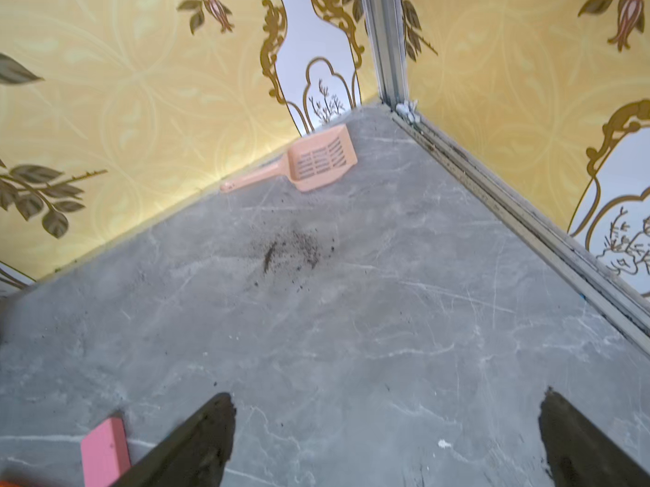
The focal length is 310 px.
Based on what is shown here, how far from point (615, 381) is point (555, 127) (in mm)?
236

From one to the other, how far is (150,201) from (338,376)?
0.394m

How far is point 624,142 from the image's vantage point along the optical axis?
0.235 m

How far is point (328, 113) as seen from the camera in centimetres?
53.3

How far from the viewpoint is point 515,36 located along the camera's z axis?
0.288 m

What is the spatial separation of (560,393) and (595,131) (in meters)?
0.228

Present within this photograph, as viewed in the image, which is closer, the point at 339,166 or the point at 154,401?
the point at 154,401

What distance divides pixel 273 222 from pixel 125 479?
0.379 metres

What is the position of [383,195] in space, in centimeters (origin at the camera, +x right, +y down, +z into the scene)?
(8.2, -6.0, 41.0)

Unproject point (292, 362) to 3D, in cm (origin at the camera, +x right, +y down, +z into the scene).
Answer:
(-3.0, 11.2, 33.4)

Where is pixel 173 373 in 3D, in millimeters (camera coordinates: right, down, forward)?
(-156, 128, 373)

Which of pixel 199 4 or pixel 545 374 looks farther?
pixel 199 4

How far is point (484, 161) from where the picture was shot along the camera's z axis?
431 millimetres

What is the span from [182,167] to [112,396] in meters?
0.288

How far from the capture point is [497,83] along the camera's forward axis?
0.338 meters

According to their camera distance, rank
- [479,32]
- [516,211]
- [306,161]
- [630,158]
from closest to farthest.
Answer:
[630,158] < [479,32] < [516,211] < [306,161]

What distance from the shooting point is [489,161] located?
41.9cm

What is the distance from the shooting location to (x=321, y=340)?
0.335 meters

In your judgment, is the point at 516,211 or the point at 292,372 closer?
the point at 292,372

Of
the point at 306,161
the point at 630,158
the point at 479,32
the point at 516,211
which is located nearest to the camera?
the point at 630,158

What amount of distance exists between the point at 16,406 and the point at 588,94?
66.4 cm

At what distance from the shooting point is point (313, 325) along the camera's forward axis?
0.346 meters

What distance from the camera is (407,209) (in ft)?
1.269
